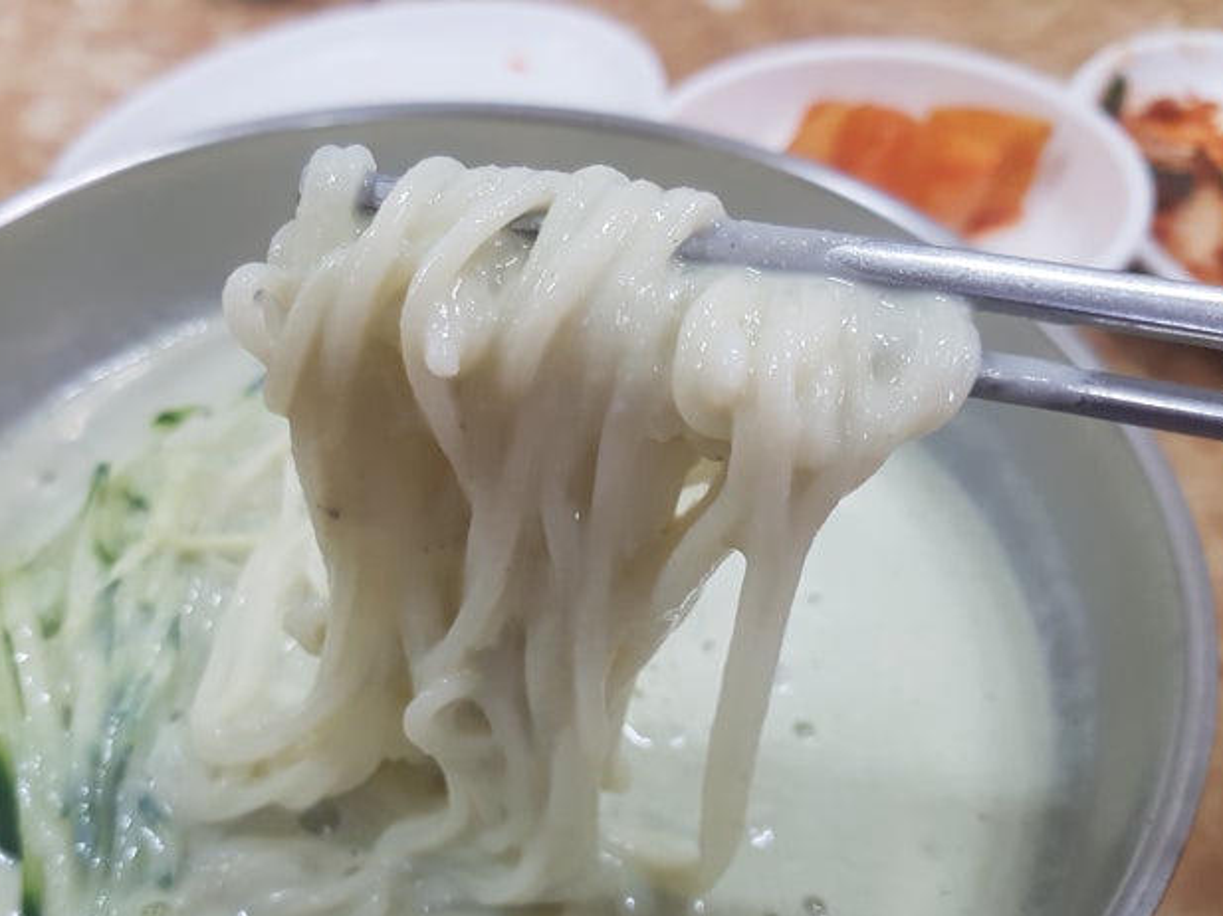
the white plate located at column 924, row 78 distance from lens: 43.2 centimeters.
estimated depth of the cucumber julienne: 30.0 centimeters.
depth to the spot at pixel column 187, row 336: 36.1 centimeters.
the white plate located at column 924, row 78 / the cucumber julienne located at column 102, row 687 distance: 22.9 centimeters.
